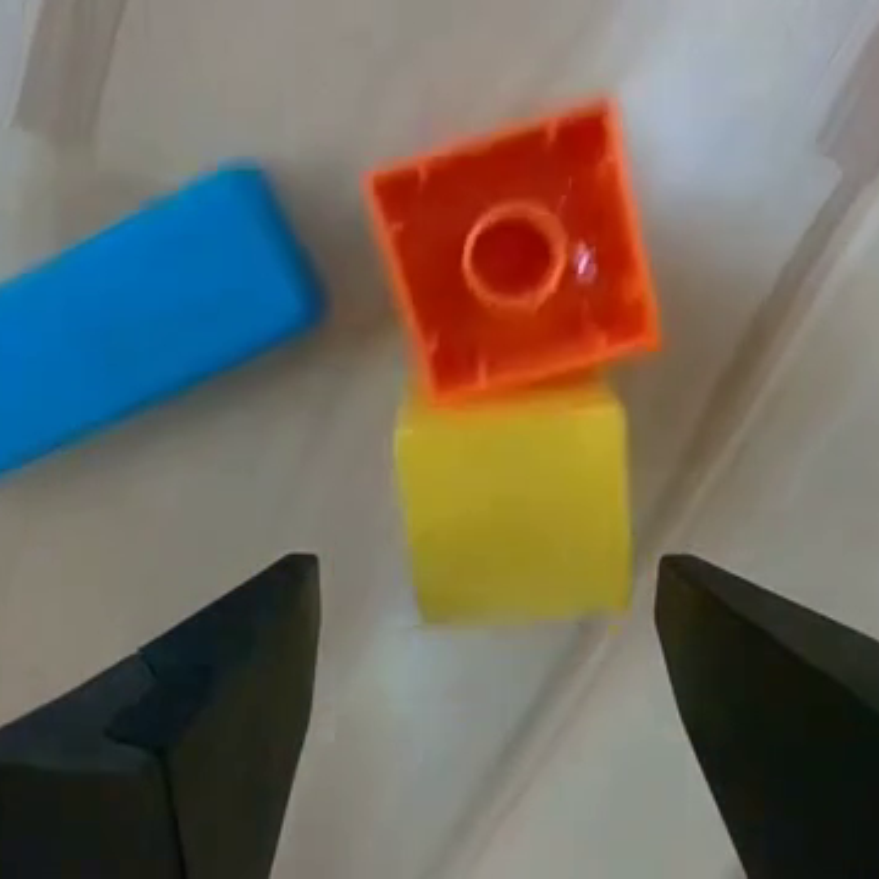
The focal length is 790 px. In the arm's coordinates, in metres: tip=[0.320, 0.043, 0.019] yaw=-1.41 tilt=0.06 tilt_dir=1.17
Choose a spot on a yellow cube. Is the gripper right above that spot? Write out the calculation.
Yellow cube: pixel (516, 511)
Going straight down, the gripper lands at: (492, 585)
Offset right in the picture ≈ 0.003 m
Offset up in the picture ≈ 0.012 m
Picture right, in the arm's axes = (cos(yaw), sin(yaw)) = (cos(-1.41), sin(-1.41)) = (0.160, -0.987)
Picture up, in the arm's axes = (-sin(yaw), cos(yaw)) = (0.987, 0.160)
Move = offset right × picture right + offset up × picture up = 0.003 × (0.160, -0.987) + 0.012 × (0.987, 0.160) = (0.012, -0.001) m
Goal = tip + move = (0.320, 0.043) + (0.012, -0.001) = (0.332, 0.042) m
Length of the move = √(0.012² + (-0.001)²) = 0.012 m
Lined up (within 0.02 m)? 0.012 < 0.02, so yes
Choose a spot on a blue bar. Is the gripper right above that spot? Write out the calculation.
Blue bar: pixel (72, 333)
Going straight down, the gripper lands at: (492, 585)
Offset right in the picture ≈ -0.060 m
Offset up in the picture ≈ 0.033 m
Picture right, in the arm's axes = (cos(yaw), sin(yaw)) = (cos(-1.41), sin(-1.41)) = (0.160, -0.987)
Picture up, in the arm's axes = (-sin(yaw), cos(yaw)) = (0.987, 0.160)
Move = offset right × picture right + offset up × picture up = -0.060 × (0.160, -0.987) + 0.033 × (0.987, 0.160) = (0.023, 0.065) m
Goal = tip + move = (0.320, 0.043) + (0.023, 0.065) = (0.343, 0.108) m
Length of the move = √(0.023² + 0.065²) = 0.069 m
Lined up (within 0.02 m)? 0.069 ≥ 0.02, so no
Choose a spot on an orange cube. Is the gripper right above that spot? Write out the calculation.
Orange cube: pixel (511, 247)
Going straight down, the gripper lands at: (492, 585)
Offset right in the picture ≈ 0.002 m
Offset up in the picture ≈ 0.045 m
Picture right, in the arm's axes = (cos(yaw), sin(yaw)) = (cos(-1.41), sin(-1.41)) = (0.160, -0.987)
Picture up, in the arm's axes = (-sin(yaw), cos(yaw)) = (0.987, 0.160)
Move = offset right × picture right + offset up × picture up = 0.002 × (0.160, -0.987) + 0.045 × (0.987, 0.160) = (0.045, 0.005) m
Goal = tip + move = (0.320, 0.043) + (0.045, 0.005) = (0.365, 0.048) m
Length of the move = √(0.045² + 0.005²) = 0.045 m
Lined up (within 0.02 m)? 0.045 ≥ 0.02, so no
